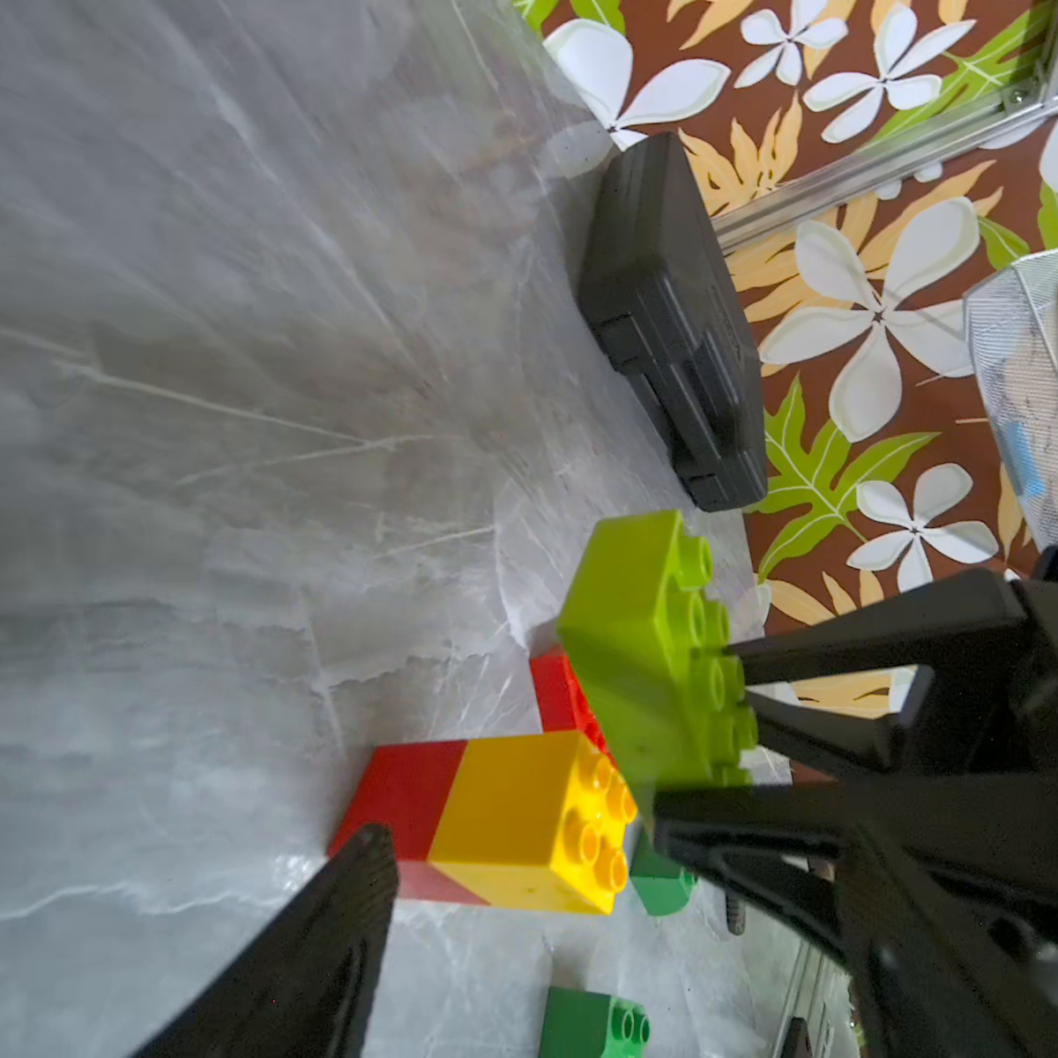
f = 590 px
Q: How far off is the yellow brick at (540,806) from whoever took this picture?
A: approximately 14.4 cm
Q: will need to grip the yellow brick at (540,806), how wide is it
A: approximately 4.7 cm
